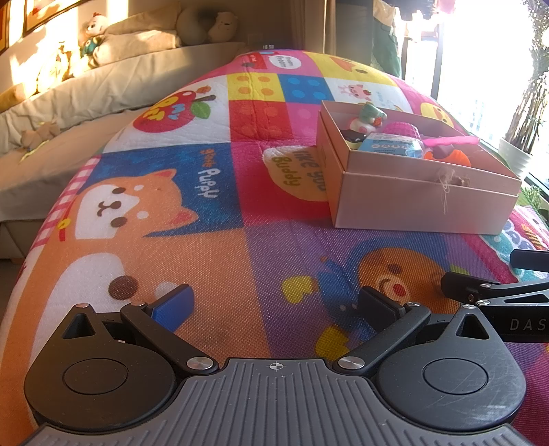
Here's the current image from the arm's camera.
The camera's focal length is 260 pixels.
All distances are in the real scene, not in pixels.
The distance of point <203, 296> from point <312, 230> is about 10.0 cm.
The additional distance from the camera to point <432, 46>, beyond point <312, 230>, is 164.1 cm.
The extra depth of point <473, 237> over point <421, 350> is 13.8 cm.
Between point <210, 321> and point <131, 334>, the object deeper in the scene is point <210, 321>.
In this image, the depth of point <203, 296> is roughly 15.2 cm.
